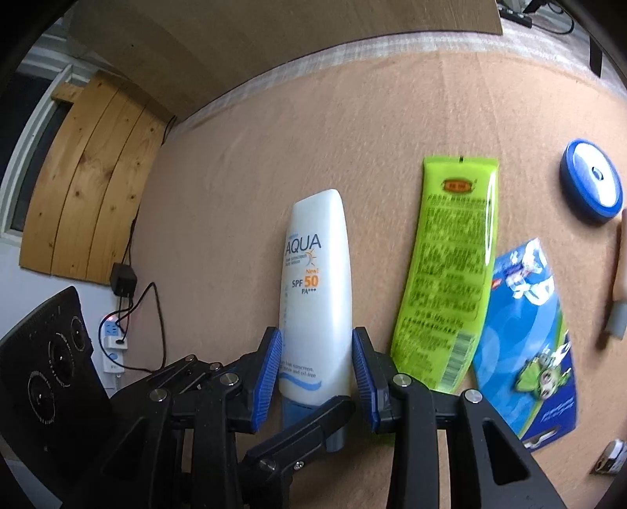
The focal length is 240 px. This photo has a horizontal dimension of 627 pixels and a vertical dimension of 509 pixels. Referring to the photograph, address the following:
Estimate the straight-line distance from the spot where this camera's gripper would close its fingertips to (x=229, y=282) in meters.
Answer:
0.082

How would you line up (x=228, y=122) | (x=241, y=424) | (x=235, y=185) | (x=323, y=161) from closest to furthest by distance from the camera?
(x=241, y=424), (x=323, y=161), (x=235, y=185), (x=228, y=122)

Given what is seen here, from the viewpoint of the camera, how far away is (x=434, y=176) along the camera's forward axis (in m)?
0.095

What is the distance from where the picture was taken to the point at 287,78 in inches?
7.45

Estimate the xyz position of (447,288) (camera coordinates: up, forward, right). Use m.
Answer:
(-0.006, 0.083, 0.051)

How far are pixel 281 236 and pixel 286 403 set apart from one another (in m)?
0.098

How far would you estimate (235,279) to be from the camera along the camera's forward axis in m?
0.168

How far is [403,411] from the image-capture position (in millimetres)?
63

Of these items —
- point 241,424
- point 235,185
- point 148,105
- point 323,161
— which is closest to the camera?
point 241,424

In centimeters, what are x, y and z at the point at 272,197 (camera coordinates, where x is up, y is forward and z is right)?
(5.2, 16.1, -2.9)

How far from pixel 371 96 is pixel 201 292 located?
0.666ft

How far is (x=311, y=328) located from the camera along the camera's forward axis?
103mm

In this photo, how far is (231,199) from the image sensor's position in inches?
7.46

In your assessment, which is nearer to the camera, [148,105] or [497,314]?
[497,314]

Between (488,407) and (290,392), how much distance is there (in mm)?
86

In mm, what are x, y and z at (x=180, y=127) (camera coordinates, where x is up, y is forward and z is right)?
(278, 355, -259)

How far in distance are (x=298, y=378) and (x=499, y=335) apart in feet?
0.297

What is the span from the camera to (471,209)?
82 millimetres

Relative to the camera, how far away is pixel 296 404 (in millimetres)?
101

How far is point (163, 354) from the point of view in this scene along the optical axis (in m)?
0.230

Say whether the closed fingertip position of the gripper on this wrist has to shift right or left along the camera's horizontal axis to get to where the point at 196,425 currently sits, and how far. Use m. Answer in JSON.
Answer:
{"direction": "left", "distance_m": 0.034}

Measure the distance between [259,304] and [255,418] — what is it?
0.092 meters

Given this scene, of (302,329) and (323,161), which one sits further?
(323,161)

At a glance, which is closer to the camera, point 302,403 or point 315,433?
point 315,433

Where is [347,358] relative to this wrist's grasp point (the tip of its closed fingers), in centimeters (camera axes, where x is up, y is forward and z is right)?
(-0.2, -2.7, 1.3)

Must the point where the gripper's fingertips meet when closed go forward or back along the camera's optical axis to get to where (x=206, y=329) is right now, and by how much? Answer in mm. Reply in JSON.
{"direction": "forward", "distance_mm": 52}

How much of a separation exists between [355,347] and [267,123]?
0.644 feet
